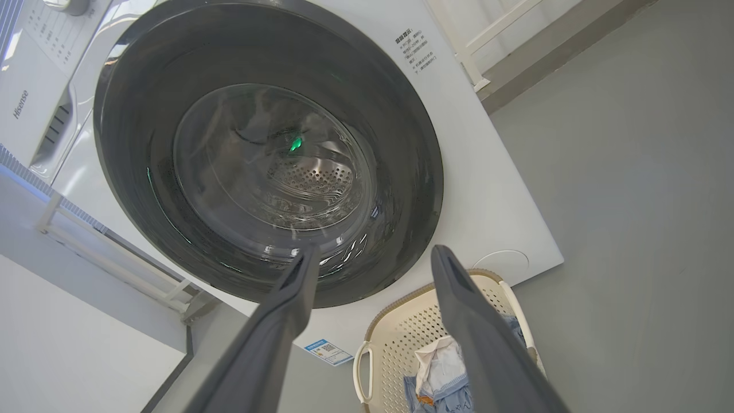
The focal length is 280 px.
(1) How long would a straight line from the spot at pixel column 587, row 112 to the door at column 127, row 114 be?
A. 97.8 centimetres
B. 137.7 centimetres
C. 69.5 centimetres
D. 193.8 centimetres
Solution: A.
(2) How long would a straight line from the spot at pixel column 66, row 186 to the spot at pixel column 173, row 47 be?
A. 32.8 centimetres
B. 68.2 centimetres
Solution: A.
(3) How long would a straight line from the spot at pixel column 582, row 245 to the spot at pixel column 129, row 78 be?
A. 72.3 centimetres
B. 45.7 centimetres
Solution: A.
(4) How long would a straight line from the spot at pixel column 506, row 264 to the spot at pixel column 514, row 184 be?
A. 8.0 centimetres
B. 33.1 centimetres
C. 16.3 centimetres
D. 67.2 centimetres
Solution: C.
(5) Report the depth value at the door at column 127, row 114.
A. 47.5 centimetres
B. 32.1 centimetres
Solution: B.
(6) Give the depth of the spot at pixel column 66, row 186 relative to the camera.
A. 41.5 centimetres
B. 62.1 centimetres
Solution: A.
